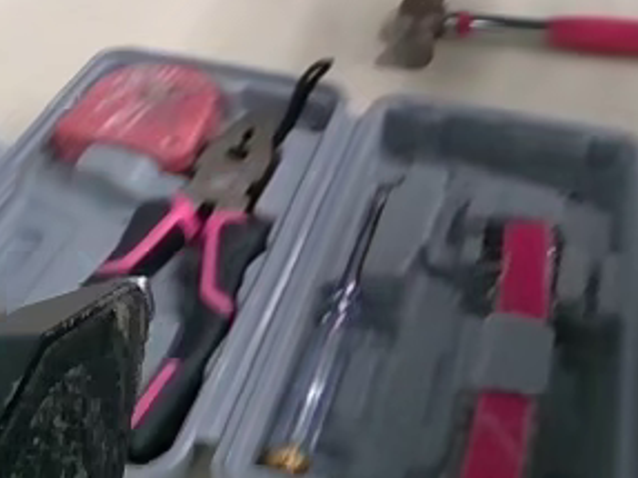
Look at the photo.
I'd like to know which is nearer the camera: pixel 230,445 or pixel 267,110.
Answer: Pixel 230,445.
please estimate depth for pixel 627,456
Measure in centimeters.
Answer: Approx. 24.2cm.
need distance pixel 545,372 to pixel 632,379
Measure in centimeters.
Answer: Approx. 2.6cm.
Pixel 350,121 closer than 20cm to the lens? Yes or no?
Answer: No.
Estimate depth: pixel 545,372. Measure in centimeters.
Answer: Approx. 26.7cm.
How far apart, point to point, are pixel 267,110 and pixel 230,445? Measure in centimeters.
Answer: Approx. 16.5cm.
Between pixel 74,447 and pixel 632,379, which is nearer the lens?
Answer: Pixel 74,447.
